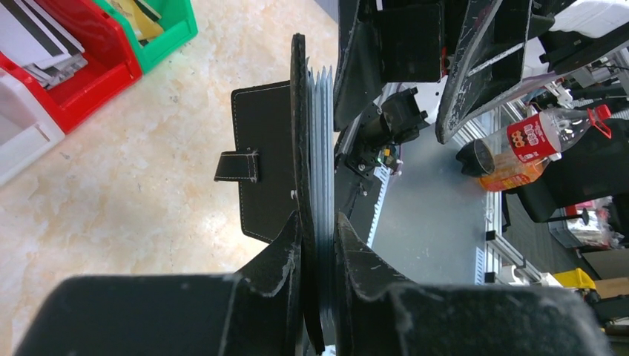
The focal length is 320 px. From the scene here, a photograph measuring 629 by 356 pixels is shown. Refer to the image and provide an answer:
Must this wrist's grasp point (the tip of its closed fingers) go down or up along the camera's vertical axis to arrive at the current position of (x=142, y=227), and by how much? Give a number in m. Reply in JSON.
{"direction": "down", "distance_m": 0.040}

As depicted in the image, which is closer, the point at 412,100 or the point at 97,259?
the point at 97,259

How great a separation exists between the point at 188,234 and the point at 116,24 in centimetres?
25.9

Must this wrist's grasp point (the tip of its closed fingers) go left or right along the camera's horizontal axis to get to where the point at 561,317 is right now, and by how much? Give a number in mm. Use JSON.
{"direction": "right", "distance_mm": 25}

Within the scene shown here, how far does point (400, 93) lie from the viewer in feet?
1.888

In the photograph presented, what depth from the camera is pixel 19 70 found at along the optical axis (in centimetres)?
28.7

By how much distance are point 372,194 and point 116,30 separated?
1.582ft

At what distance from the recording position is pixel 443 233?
29.73 inches

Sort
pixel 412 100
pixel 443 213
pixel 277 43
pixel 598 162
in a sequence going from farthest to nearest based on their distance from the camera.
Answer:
pixel 598 162
pixel 443 213
pixel 277 43
pixel 412 100

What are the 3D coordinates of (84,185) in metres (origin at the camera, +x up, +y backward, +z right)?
(-0.009, -0.358, -0.266)

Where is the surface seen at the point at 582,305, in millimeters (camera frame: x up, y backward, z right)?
(-14, -34, 28)

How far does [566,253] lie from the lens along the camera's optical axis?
140.16 inches

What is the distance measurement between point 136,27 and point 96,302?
51.6cm

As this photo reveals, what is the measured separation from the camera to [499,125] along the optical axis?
1.187 m

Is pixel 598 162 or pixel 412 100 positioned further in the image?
pixel 598 162

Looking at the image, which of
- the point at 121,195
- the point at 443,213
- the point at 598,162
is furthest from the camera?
the point at 598,162

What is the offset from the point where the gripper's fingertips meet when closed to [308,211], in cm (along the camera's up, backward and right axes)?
(0.8, 4.2, -0.4)

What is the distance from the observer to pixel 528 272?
0.927m

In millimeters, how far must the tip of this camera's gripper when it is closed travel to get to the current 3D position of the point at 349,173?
474

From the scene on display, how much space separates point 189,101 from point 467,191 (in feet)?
2.466

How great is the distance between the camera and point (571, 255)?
11.908 feet

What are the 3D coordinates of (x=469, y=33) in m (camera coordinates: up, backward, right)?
(0.068, -0.151, 0.071)

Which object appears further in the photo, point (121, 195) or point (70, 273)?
point (121, 195)

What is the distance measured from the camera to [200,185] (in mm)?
440

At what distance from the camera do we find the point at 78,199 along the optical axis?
351 mm

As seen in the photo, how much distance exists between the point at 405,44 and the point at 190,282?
0.712ft

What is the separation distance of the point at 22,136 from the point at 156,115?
5.94 inches
